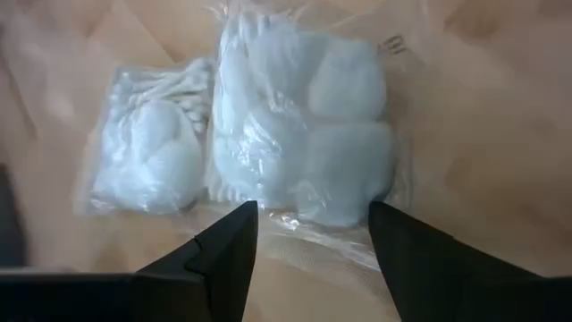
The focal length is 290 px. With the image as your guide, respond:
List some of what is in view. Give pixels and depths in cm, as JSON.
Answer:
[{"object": "bigger packet", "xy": [307, 134], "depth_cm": 10.8}]

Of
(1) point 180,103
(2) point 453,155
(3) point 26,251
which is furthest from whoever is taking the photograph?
(3) point 26,251

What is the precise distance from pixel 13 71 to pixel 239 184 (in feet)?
0.774

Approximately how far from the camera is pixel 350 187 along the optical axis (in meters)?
0.103

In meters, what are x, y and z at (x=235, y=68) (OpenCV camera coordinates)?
(-0.022, -0.040, 0.121)

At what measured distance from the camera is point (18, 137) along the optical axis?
0.687ft

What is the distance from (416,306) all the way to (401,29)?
0.299 feet

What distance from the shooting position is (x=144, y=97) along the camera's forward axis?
0.156 m

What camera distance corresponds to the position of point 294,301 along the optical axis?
0.109 meters

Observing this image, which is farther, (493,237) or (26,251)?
(26,251)

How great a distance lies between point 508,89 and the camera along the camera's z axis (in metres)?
0.089

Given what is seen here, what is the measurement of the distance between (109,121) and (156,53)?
4.7 cm

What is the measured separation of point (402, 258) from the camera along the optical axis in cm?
8.2

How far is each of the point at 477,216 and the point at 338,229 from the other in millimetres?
45

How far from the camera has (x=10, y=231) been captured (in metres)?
0.198

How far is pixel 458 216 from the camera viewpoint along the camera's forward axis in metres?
0.091

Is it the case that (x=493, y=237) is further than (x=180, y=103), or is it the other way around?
(x=180, y=103)

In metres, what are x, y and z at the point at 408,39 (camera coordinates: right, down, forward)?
(0.043, -0.044, 0.103)
